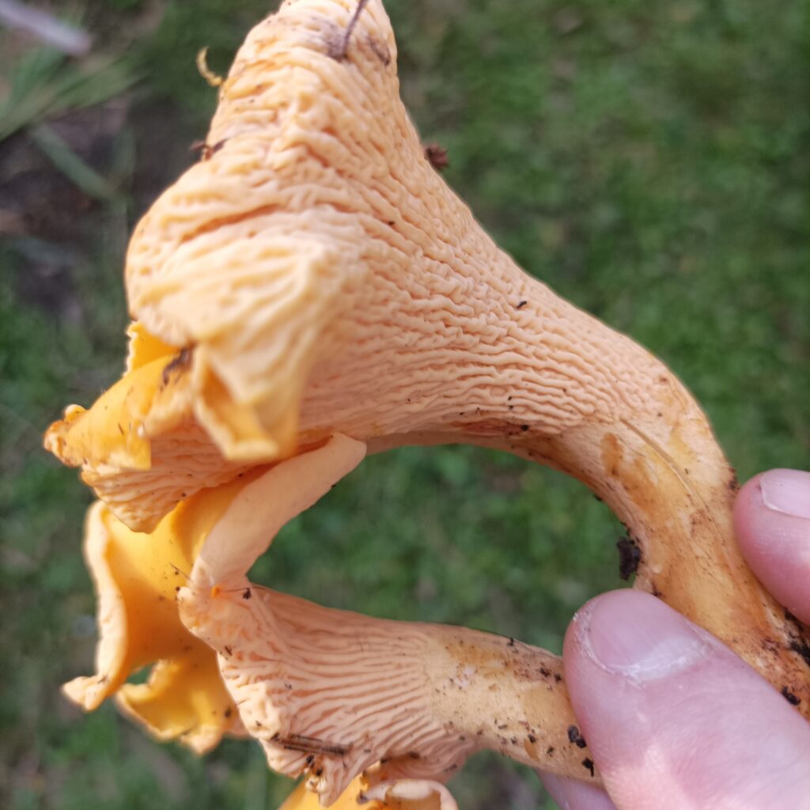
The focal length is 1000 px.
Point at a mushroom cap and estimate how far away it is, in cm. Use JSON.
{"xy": [156, 626], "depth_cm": 12.6}
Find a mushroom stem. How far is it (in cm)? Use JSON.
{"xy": [379, 689], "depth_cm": 12.5}
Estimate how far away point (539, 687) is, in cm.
13.0
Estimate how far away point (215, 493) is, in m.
0.112
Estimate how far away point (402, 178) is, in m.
0.103
